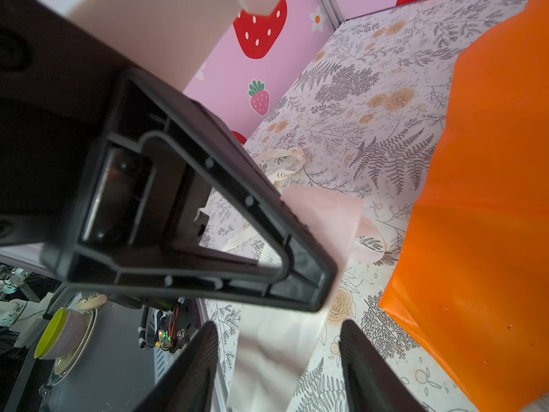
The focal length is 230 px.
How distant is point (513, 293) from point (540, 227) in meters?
0.051

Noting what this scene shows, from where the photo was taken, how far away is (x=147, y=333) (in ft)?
1.517

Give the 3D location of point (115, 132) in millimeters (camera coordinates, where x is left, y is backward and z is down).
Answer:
(46, -68, -20)

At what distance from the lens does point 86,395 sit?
52.7cm

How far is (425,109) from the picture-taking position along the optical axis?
1.085 ft

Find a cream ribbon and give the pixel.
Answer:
(320, 218)

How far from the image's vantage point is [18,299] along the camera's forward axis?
1010 millimetres

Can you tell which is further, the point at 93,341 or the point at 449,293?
the point at 93,341

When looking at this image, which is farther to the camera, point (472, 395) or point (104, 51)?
point (472, 395)

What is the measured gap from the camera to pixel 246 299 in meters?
0.070

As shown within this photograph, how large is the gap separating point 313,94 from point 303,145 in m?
0.159

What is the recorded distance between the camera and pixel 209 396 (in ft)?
0.288

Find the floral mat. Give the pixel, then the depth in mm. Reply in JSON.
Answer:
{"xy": [285, 164], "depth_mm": 486}

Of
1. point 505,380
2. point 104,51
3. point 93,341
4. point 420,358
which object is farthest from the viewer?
point 93,341

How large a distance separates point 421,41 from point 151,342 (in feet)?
2.329

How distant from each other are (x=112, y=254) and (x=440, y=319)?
22.0 centimetres

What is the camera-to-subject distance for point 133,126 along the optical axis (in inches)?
2.77

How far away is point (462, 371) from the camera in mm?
169

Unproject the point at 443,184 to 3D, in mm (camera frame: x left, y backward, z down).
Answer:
(-172, -234, -20)
